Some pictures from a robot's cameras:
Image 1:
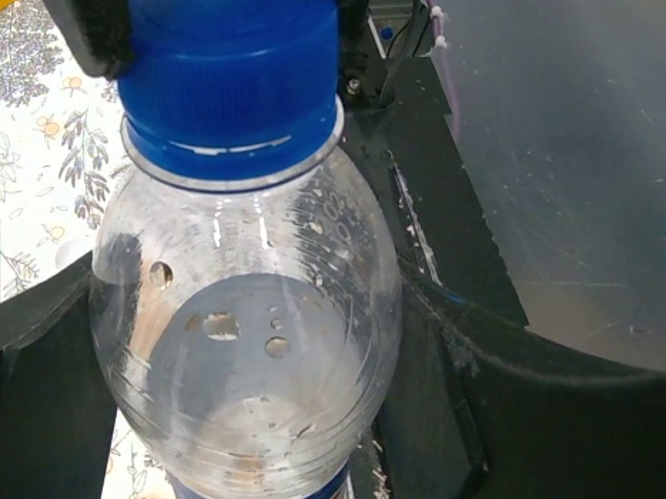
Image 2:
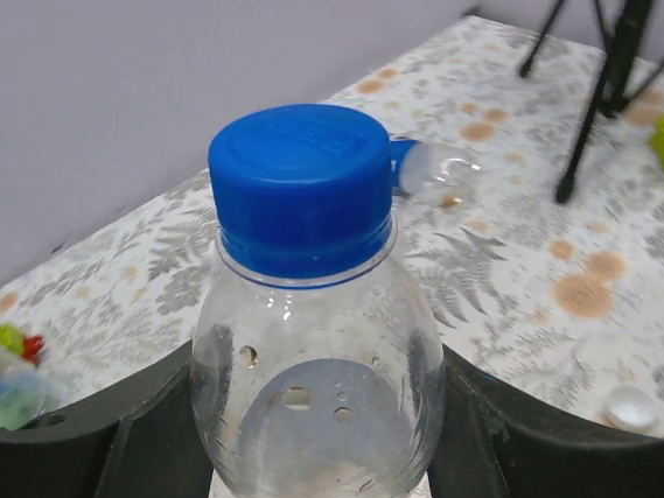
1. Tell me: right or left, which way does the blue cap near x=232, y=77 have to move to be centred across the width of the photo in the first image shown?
Right.
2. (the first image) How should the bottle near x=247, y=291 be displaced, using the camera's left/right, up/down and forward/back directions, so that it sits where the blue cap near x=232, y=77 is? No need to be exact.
Left: 2 mm, up: 28 mm, back: 21 mm.
